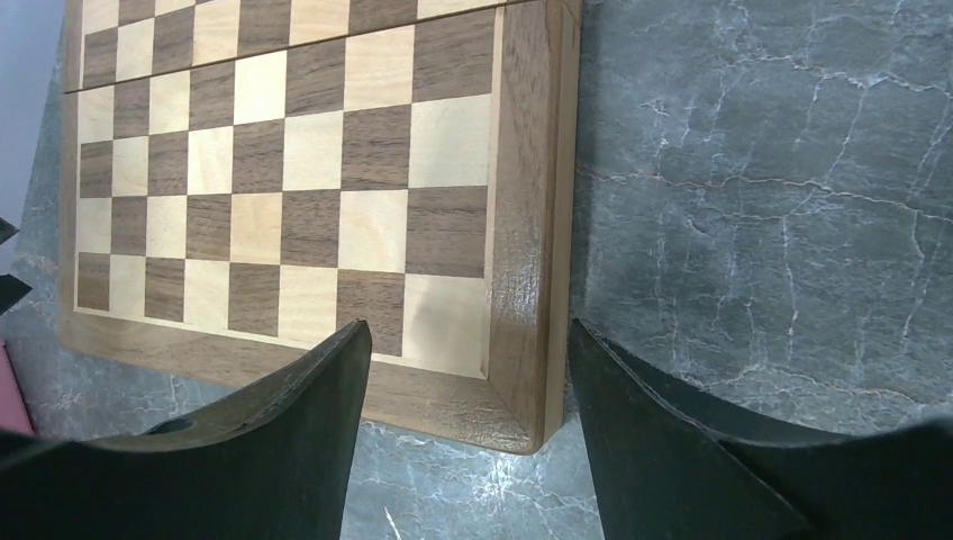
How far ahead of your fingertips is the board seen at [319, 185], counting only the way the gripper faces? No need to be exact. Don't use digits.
Six centimetres
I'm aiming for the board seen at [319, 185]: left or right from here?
Left
